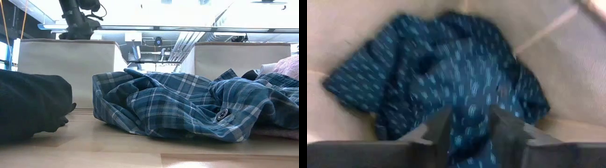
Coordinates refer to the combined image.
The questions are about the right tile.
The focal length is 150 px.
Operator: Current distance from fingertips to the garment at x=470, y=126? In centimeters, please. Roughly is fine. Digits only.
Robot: 10
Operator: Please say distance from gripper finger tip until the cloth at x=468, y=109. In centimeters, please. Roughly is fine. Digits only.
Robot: 9
